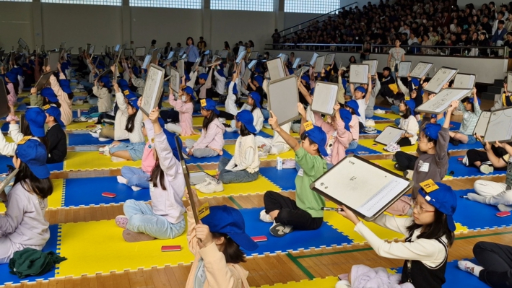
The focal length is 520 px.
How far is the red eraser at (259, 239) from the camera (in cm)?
570.3
